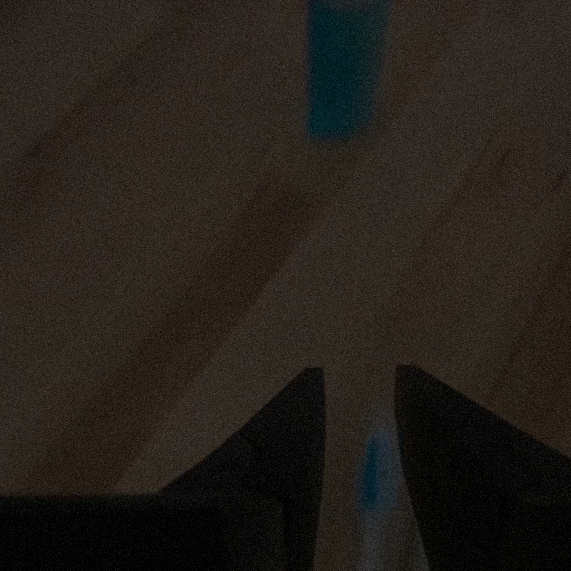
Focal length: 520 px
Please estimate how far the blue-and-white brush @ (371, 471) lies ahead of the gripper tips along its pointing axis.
about 5.7 centimeters

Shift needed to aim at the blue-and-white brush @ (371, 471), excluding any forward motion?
right: 1.0 centimeters; down: 7.1 centimeters

